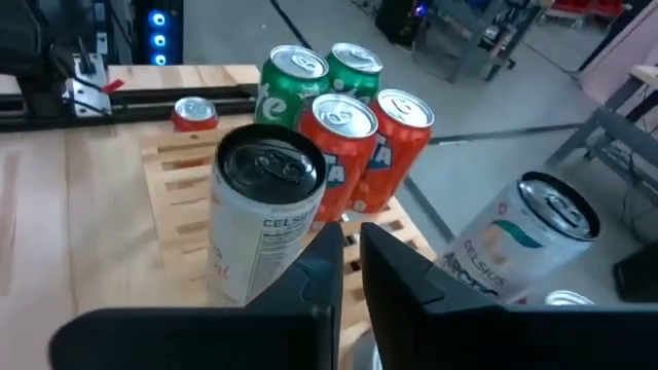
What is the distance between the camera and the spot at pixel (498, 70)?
3.38 m.
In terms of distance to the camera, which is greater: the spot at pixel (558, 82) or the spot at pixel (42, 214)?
The spot at pixel (558, 82).
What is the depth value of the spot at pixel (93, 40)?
1.64 m.
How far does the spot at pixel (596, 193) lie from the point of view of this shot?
2.41 m.
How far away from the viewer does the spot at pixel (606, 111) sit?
2.20 m.
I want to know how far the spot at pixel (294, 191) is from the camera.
0.15 m.
